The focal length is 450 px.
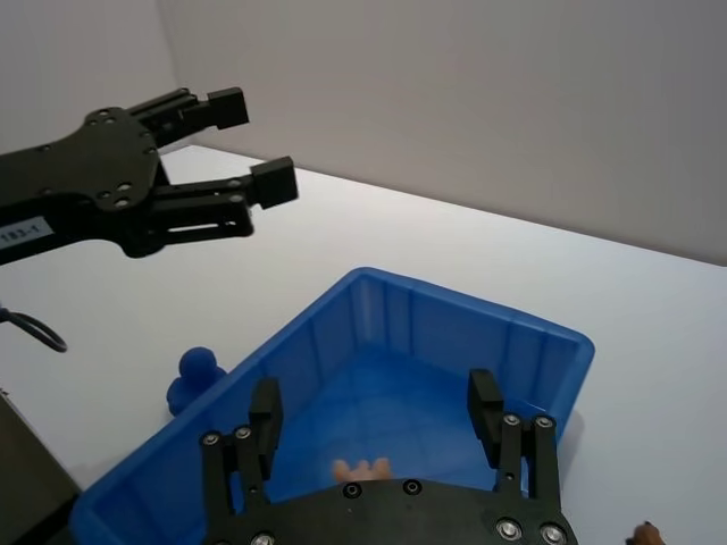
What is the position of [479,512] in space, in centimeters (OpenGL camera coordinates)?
(2.7, -5.6, -10.3)

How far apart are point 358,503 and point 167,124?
204 millimetres

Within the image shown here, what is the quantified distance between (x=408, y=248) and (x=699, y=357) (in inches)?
11.13

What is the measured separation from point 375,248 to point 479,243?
0.388ft

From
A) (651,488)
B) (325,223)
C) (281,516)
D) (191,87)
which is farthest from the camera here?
(191,87)

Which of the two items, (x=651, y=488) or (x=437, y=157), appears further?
(x=437, y=157)

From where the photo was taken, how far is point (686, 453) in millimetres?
283

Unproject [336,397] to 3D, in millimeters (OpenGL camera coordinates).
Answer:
(-19, -93, -334)

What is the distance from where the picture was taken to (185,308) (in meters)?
0.454

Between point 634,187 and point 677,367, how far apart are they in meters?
0.202

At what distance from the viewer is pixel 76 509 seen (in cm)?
20.4

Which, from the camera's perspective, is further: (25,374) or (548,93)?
(548,93)

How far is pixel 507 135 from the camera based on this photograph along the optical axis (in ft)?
1.682

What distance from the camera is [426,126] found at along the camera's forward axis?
57.0 centimetres

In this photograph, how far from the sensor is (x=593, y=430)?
0.989ft

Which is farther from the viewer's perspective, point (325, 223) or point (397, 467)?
point (325, 223)

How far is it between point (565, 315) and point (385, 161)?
1.123 ft

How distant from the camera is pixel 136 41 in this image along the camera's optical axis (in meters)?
0.726

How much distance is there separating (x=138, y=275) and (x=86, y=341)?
4.17 inches

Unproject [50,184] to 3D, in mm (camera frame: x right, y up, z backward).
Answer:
(-124, 35, -176)

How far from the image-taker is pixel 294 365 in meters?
0.305

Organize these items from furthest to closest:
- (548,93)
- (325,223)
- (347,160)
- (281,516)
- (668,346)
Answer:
(347,160), (325,223), (548,93), (668,346), (281,516)

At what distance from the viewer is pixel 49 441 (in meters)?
0.332
